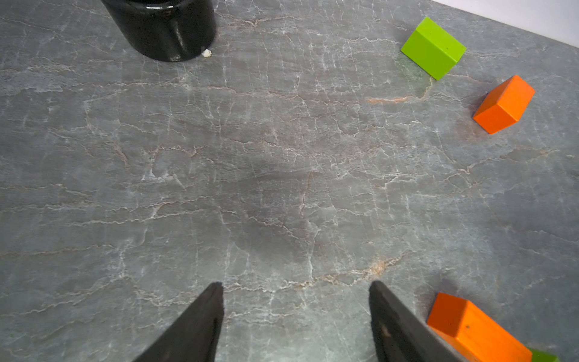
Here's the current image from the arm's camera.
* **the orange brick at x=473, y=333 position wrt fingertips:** right by 0.134 meters / down by 0.076 meters / forward by 0.023 meters
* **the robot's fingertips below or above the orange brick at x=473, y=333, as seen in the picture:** above
